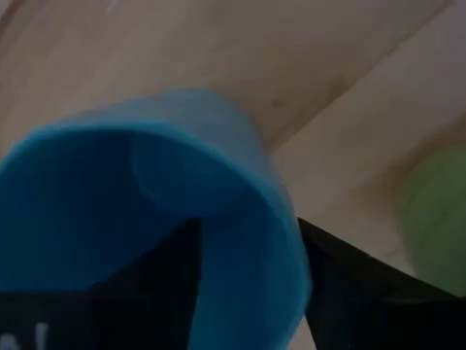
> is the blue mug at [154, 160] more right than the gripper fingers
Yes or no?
No.
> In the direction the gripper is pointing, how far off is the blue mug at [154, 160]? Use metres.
0.055 metres along the approach axis.
